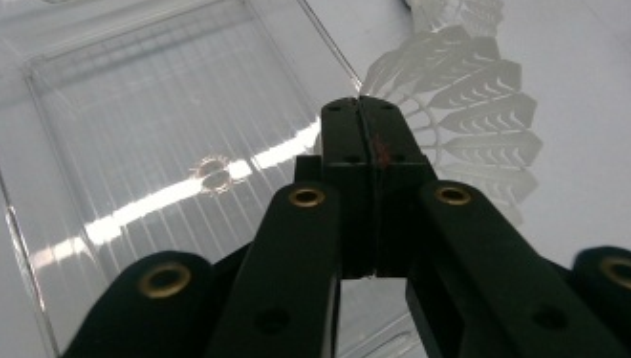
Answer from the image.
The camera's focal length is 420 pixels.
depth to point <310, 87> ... 27.4 centimeters
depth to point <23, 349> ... 21.1 centimeters
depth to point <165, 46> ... 27.7 centimeters
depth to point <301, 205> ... 7.8 centimeters
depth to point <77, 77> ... 26.4 centimeters
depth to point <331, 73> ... 28.0 centimeters
